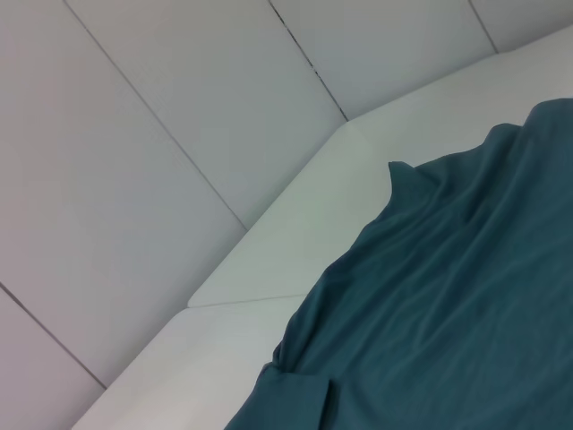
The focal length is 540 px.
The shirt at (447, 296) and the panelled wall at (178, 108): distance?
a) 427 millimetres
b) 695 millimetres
b
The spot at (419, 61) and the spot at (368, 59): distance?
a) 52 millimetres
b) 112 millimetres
b
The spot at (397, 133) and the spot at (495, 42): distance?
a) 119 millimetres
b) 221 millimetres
b
